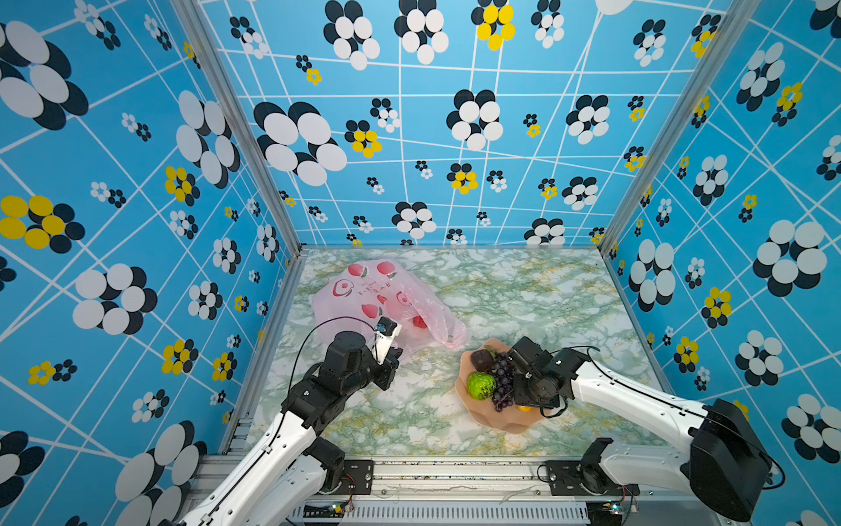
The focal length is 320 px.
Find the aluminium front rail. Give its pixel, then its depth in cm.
(426, 490), 73.9 cm
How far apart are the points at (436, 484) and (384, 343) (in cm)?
37.0
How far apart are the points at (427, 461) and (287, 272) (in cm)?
83.1
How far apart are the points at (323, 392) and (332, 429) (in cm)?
34.2
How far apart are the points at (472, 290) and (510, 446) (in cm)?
48.6
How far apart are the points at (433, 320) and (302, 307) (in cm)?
45.1
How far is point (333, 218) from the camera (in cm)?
117.0
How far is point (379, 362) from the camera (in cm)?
67.0
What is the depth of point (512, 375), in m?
0.863
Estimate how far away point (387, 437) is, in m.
0.814
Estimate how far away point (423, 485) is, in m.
0.748
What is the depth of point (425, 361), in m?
0.940
